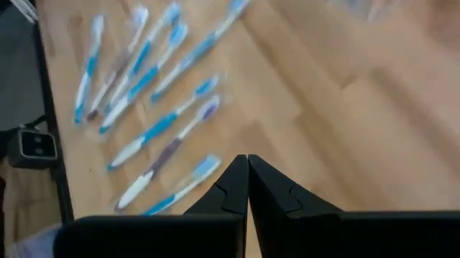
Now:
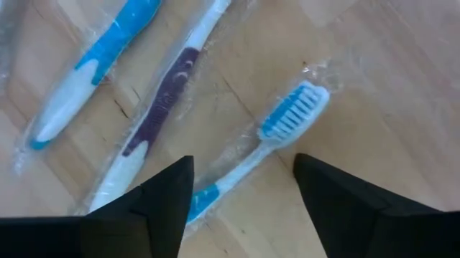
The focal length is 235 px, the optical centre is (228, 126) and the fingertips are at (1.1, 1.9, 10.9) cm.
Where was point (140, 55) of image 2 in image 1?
[160, 138]
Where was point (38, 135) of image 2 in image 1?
[114, 163]
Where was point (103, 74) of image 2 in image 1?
[146, 143]
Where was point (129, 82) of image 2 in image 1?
[153, 147]
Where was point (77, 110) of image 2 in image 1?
[130, 156]
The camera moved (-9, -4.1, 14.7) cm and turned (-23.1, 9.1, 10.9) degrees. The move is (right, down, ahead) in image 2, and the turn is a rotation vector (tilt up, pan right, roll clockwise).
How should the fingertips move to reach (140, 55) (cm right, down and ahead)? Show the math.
Same point in image 1: (160, 138)
Lens distortion: small
Without the rotation = (160, 138) rotated by (23.1, -9.1, -10.9) degrees = (106, 56)
Disparity in x = 106 - 140 = -34 px
Pixels from centre = 106 - 228 = -122 px
Depth = (focal length × move right - pixels from centre × move ahead) / disparity = (235 × (-9) - (-122) × 14.7) / (-34) = (-2115 - (-1793.4)) / (-34) = -321.6 / (-34) = 9.5 cm
Right of the camera = (x - centre x) × depth / focal length = (140 - 228) × 9.5 / 235 = -3.6 cm
Down from the camera = (y - centre y) × depth / focal length = (55 - 126) × 9.5 / 235 = -2.9 cm
From the fingertips = (right, down, depth) - fingertips = (-3.6, -2.9, 9.5) - (1.1, 1.9, 10.9) = (-4.7, -4.8, -1.4) cm
Would closing now pinch that exact spot? no
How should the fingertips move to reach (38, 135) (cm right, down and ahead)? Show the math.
Same point in image 1: (114, 163)
Lens distortion: small
Without the rotation = (114, 163) rotated by (23.1, -9.1, -10.9) degrees = (64, 93)
Disparity in y = 93 - 135 = -42 px
Pixels from centre = 93 - 126 = -33 px
Depth = (focal length × move down - pixels from centre × move ahead) / disparity = (235 × (-4.1) - (-33) × 14.7) / (-42) = (-963.5 - (-485.1)) / (-42) = -478.4 / (-42) = 11.4 cm
Right of the camera ≈ -9.4 cm
Down from the camera ≈ 0.4 cm
From the fingertips = (right, down, depth) - fingertips = (-9.4, 0.4, 11.4) - (1.1, 1.9, 10.9) = (-10.5, -1.5, 0.5) cm
Would closing now pinch that exact spot? no
